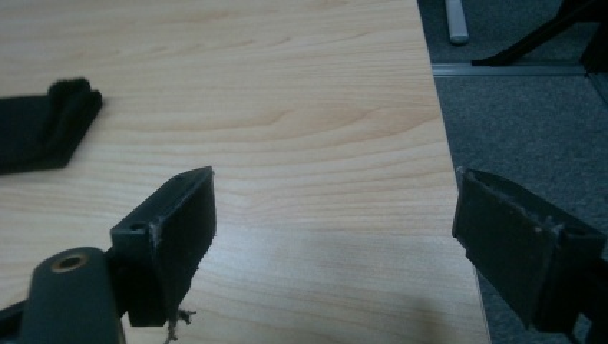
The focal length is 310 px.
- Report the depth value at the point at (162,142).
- 19.9 centimeters
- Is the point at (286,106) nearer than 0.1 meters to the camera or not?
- no
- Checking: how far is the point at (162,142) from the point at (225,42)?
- 12.7 centimeters
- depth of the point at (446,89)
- 114.4 centimeters
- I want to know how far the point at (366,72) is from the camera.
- 21.9 centimeters
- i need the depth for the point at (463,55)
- 122.3 centimeters
